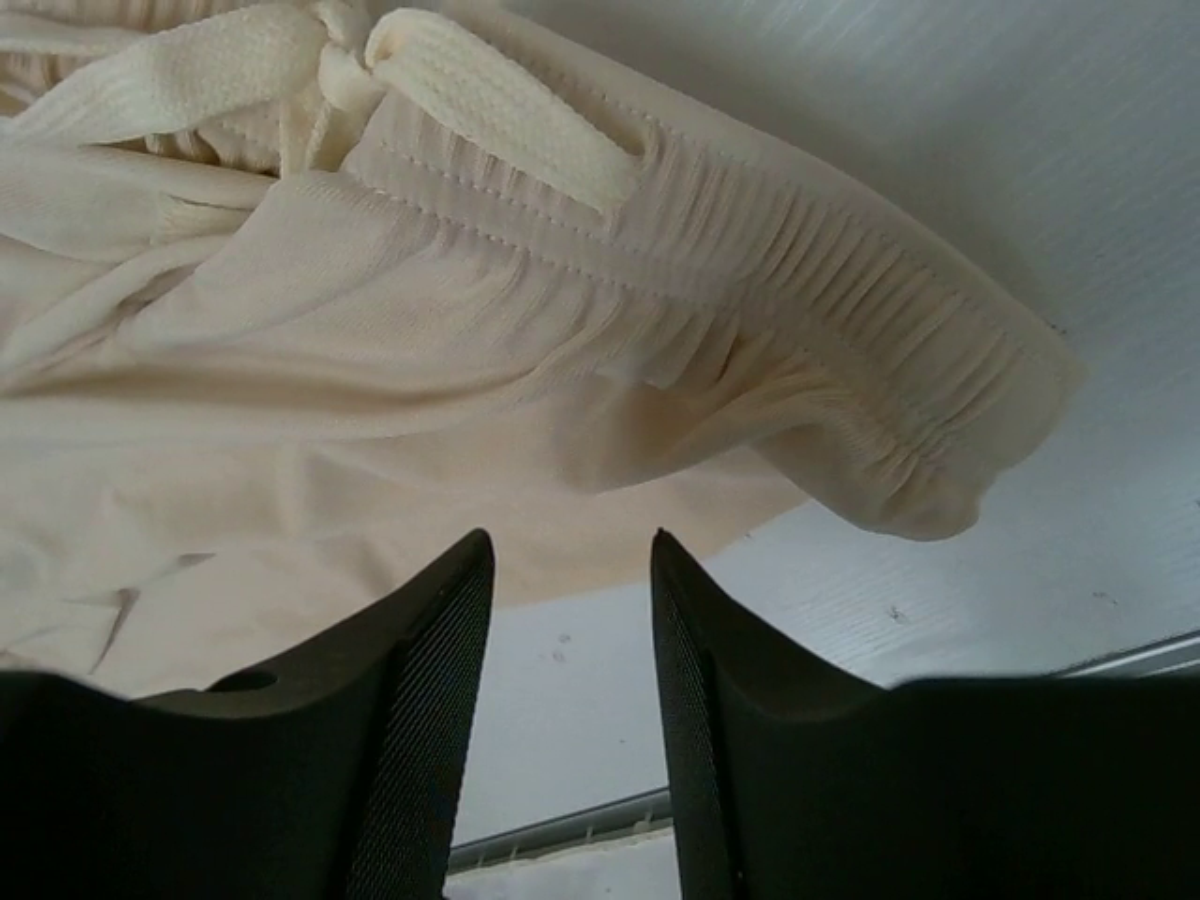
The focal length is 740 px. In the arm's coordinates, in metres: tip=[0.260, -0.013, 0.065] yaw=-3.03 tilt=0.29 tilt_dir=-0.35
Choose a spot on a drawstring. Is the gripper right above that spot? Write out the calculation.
Drawstring: pixel (314, 60)
Where the gripper would land: (610, 438)
Error right in the picture ≈ -0.054 m
Error up in the picture ≈ 0.077 m
Picture right, in the arm's axes = (cos(yaw), sin(yaw)) = (cos(-3.03), sin(-3.03)) = (-0.994, -0.111)
Picture up, in the arm's axes = (-sin(yaw), cos(yaw)) = (0.111, -0.994)
Move = error right · picture right + error up · picture up = -0.054 · (-0.994, -0.111) + 0.077 · (0.111, -0.994) = (0.062, -0.071) m
Target = tip + move = (0.260, -0.013) + (0.062, -0.071) = (0.322, -0.084) m
Distance to move = √(0.062² + (-0.071)²) = 0.094 m
Lined up (within 0.02 m)? 0.094 ≥ 0.02, so no
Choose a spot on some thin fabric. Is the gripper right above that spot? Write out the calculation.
Thin fabric: pixel (360, 289)
Where the gripper would land: (610, 438)
Error right in the picture ≈ -0.045 m
Error up in the picture ≈ 0.042 m
Picture right, in the arm's axes = (cos(yaw), sin(yaw)) = (cos(-3.03), sin(-3.03)) = (-0.994, -0.111)
Picture up, in the arm's axes = (-sin(yaw), cos(yaw)) = (0.111, -0.994)
Move = error right · picture right + error up · picture up = -0.045 · (-0.994, -0.111) + 0.042 · (0.111, -0.994) = (0.049, -0.037) m
Target = tip + move = (0.260, -0.013) + (0.049, -0.037) = (0.309, -0.050) m
Distance to move = √(0.049² + (-0.037)²) = 0.061 m
Lined up (within 0.02 m)? 0.061 ≥ 0.02, so no
